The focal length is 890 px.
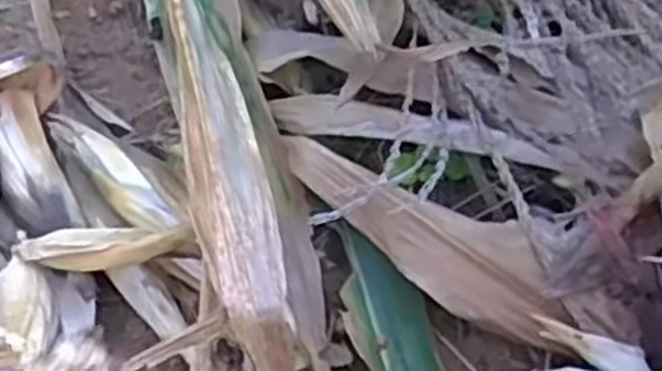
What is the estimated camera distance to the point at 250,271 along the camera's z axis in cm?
61.5

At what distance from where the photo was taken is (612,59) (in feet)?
2.373

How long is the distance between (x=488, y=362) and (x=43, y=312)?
396 millimetres

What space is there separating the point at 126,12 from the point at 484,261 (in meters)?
0.512

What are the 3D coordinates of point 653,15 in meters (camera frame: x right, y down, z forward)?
(0.273, -0.144, 0.790)

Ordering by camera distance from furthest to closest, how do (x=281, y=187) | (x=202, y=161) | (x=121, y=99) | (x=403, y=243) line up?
(x=121, y=99) > (x=281, y=187) > (x=403, y=243) > (x=202, y=161)

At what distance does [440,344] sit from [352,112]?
0.222 meters

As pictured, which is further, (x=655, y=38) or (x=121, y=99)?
(x=121, y=99)

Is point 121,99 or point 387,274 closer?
point 387,274

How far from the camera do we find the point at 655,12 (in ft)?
2.595

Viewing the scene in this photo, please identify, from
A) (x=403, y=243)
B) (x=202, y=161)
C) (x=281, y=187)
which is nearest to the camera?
(x=202, y=161)

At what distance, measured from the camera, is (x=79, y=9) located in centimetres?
99.3

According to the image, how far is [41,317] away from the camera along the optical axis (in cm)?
75.3

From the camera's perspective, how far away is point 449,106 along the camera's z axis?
792mm

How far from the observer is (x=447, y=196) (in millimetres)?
842

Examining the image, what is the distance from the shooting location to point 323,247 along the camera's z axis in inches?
32.84

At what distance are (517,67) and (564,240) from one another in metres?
0.174

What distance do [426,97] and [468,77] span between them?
0.049 m

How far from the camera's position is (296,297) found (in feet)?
2.605

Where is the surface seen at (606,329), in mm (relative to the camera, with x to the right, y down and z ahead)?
(215, 113, 712)

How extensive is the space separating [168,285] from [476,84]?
0.334 metres

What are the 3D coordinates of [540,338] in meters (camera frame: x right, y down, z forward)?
(0.169, 0.125, 0.736)
